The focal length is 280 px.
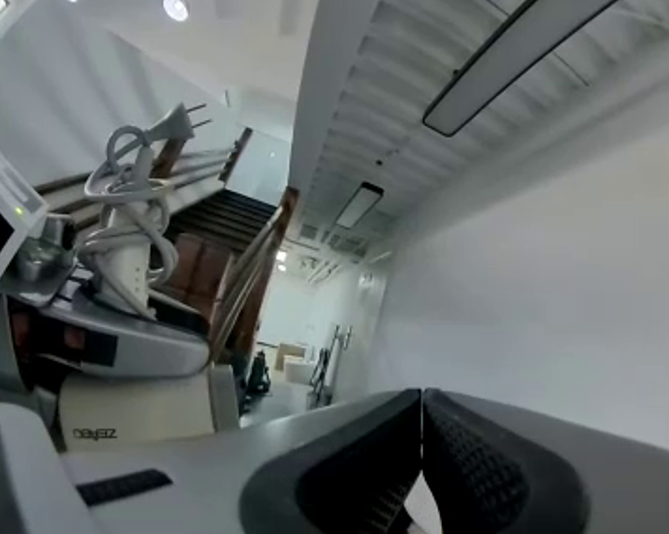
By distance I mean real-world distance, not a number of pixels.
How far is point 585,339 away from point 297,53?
13.663 feet

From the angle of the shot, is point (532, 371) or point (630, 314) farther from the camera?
point (532, 371)

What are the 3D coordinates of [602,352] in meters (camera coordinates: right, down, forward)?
(0.882, 0.312, 0.663)

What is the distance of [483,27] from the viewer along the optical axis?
0.977m

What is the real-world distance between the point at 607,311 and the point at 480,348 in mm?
747

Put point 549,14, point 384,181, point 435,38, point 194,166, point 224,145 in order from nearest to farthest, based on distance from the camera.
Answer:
1. point 549,14
2. point 435,38
3. point 384,181
4. point 194,166
5. point 224,145

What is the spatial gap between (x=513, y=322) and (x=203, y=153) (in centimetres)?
437.6

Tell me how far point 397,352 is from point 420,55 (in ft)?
7.288

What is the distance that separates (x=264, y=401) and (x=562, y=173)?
390.9 cm

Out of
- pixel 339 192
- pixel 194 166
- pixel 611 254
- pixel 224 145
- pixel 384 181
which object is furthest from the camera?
pixel 224 145

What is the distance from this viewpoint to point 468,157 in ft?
6.423

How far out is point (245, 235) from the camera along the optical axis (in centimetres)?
416.8

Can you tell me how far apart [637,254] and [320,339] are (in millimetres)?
4575

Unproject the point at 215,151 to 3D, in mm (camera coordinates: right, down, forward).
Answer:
(-1940, -1766, 4421)

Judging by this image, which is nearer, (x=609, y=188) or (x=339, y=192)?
(x=609, y=188)

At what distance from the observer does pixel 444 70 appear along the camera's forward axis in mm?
1328

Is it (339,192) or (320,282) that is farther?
(320,282)

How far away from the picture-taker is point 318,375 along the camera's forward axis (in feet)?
14.272

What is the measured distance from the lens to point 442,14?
3.324 ft

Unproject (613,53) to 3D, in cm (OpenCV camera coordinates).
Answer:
(121.4, -105.0, 70.7)

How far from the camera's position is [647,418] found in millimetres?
442

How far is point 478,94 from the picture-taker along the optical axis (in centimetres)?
101.8

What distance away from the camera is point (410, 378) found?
203.8cm
